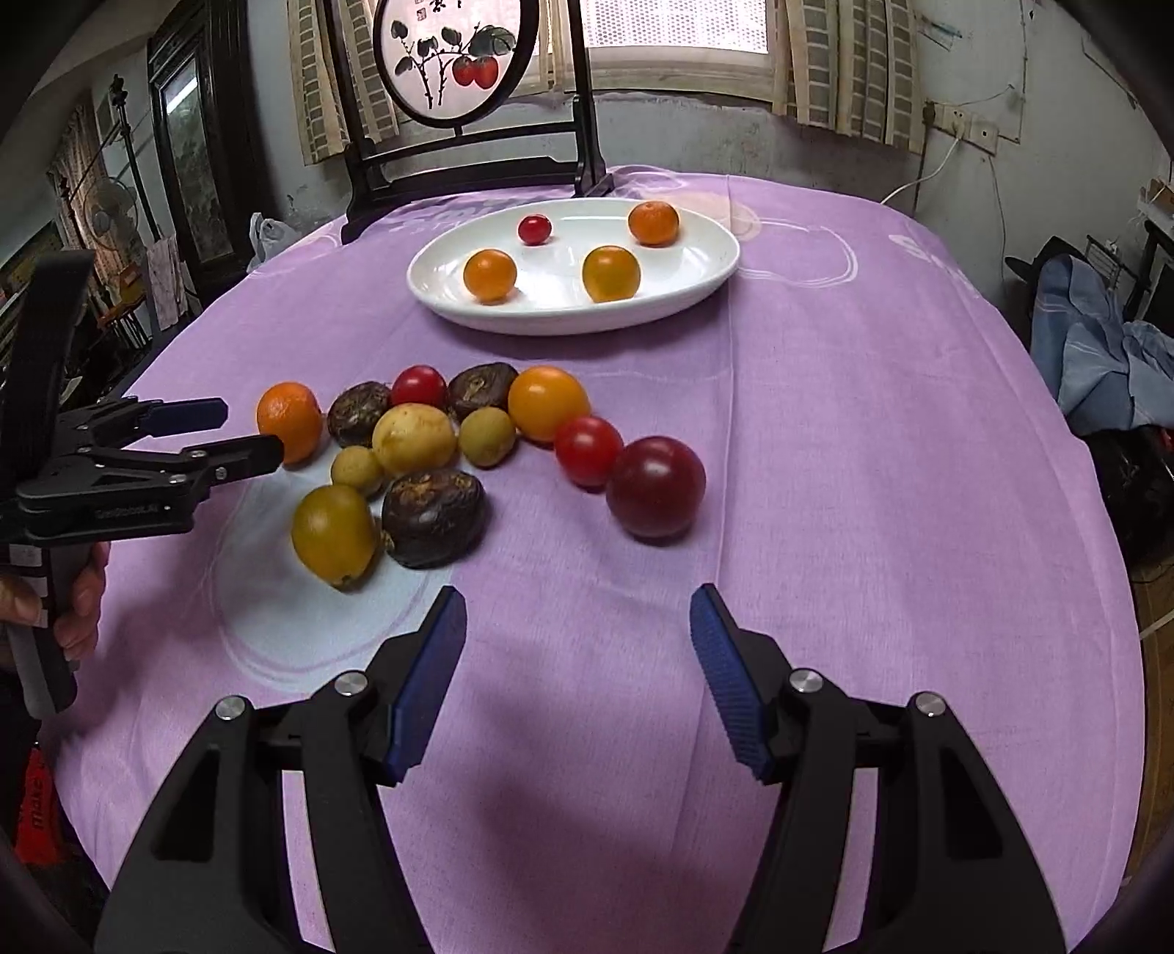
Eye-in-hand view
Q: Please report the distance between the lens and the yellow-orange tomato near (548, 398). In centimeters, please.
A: 20.1 cm
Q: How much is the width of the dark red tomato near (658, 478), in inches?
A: 1.4 in
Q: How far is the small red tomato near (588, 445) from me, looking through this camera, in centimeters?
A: 18.5 cm
